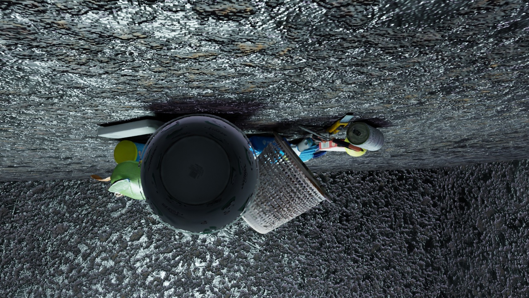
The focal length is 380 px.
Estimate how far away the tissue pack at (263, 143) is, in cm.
106.9
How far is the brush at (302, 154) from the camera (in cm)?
111.1
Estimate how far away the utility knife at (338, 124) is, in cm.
87.9
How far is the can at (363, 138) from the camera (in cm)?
92.9
